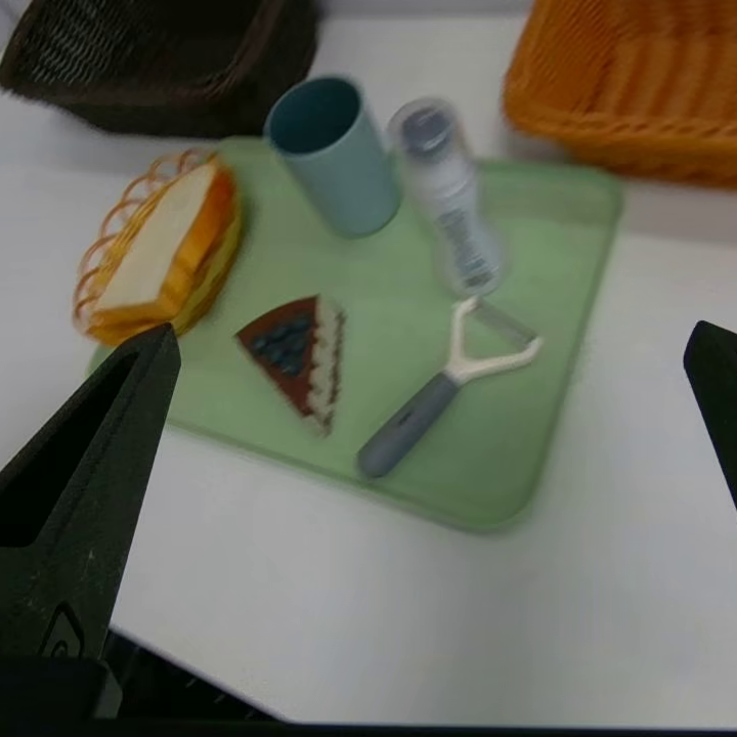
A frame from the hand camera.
Looking at this image, is the teal cup narrow enough for a gripper whose fingers open to 100 millimeters? -> yes
Given the tray at <465, 479>, is the teal cup left or right of it in the image? -> left
Starting at the teal cup in the picture, would you move down or up to reach the peeler? -> down
